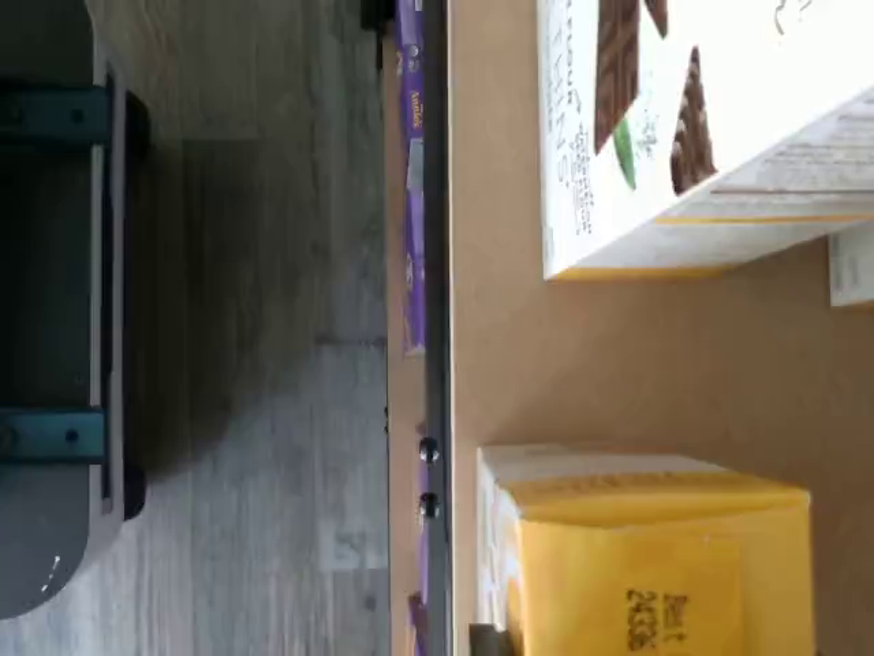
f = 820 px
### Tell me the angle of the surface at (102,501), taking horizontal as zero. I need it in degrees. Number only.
90

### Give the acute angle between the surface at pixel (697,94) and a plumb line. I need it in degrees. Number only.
1

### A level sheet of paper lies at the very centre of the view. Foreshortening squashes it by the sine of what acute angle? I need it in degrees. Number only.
84

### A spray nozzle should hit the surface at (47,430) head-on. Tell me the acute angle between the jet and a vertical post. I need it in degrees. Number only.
12

